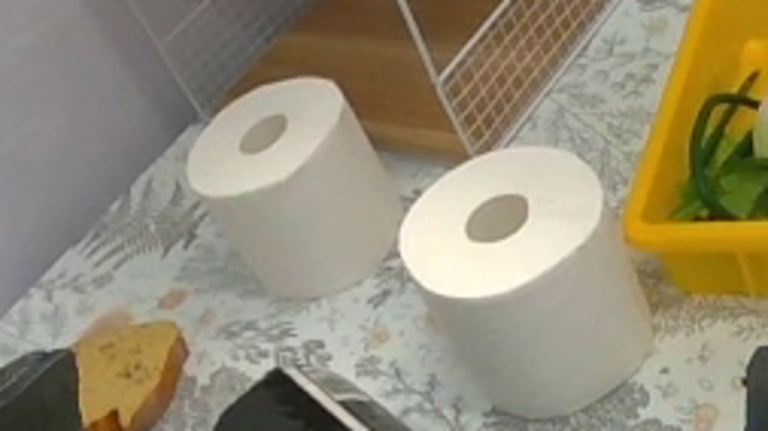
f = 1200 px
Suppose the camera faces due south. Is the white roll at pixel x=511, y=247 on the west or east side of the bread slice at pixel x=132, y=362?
west
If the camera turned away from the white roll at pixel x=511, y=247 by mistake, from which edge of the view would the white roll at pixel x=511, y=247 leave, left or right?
right
